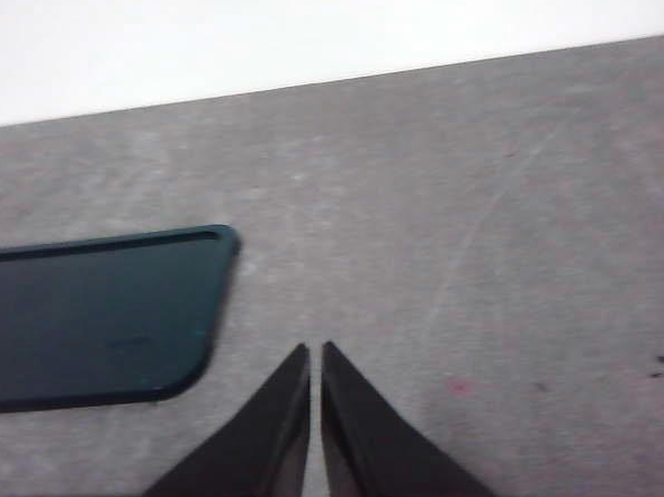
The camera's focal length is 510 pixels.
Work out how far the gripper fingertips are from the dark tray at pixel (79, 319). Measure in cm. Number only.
26.1
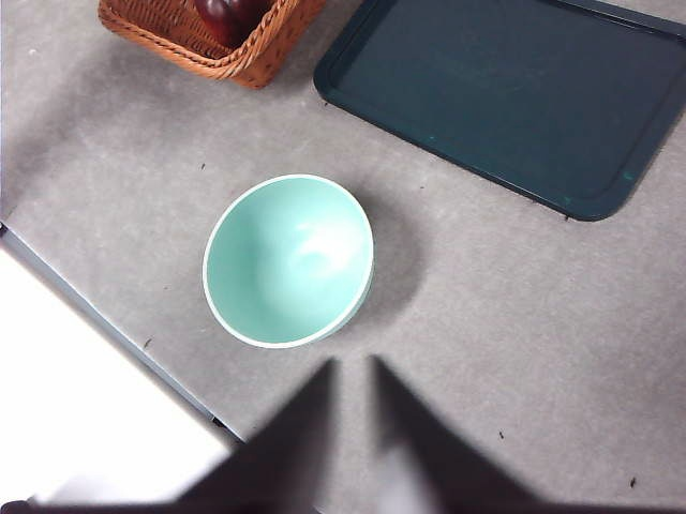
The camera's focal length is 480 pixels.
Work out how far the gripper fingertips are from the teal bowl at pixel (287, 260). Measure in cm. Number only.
25.5
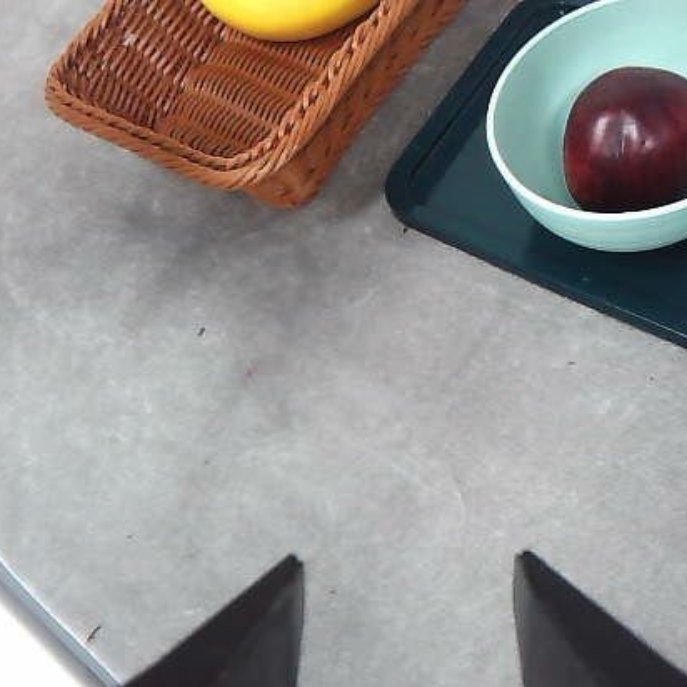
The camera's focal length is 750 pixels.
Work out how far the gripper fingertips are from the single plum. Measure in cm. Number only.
24.4
